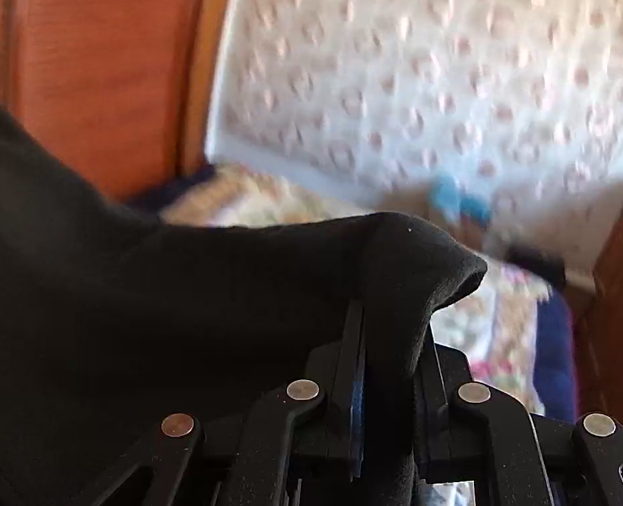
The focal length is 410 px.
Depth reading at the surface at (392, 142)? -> Measured from the camera, the surface at (392, 142) is 2.08 m away.
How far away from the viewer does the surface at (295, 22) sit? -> From the viewpoint of this photo, the surface at (295, 22) is 1.97 m away.
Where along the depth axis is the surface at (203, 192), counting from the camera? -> The surface at (203, 192) is at a depth of 1.41 m.
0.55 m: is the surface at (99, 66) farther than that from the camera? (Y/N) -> Y
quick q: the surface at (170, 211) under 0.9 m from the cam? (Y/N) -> N
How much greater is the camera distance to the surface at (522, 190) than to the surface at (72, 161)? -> Measured from the camera, the surface at (522, 190) sits behind the surface at (72, 161) by 0.85 m.
